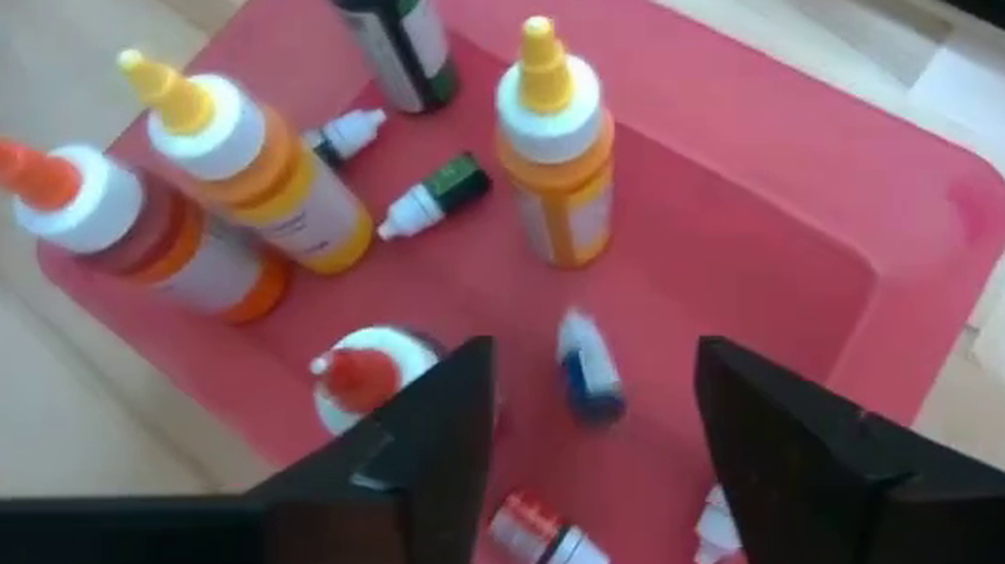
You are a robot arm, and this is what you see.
Q1. Direction check: does moving the red tray at pixel (932, 212) to the small dark-blue bottle mean going left or right in the image?
A1. left

Q2. With respect to the red tray at pixel (932, 212), does the small dark-blue bottle appear down or up in the frame?
A2. down

Q3. Based on the image, is the small dark-blue bottle more than 30 millimeters across? Yes or no?
A3. no

